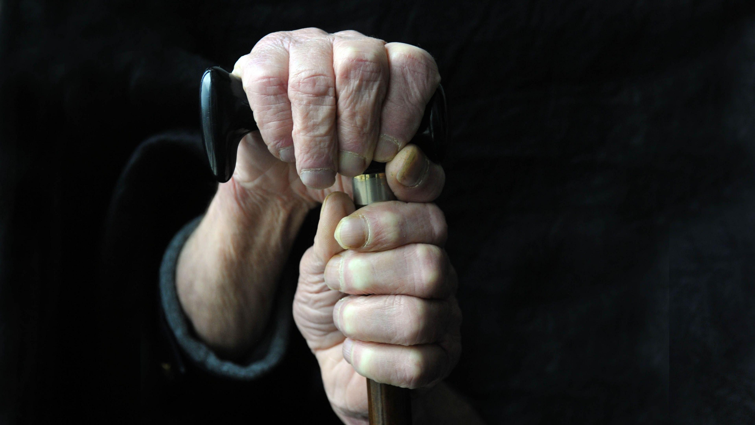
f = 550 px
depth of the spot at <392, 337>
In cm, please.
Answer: 29.5cm
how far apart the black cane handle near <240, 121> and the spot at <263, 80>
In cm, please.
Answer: 2.2cm
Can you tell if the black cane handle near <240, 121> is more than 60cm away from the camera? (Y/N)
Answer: N
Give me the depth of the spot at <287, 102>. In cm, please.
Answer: 25.9cm
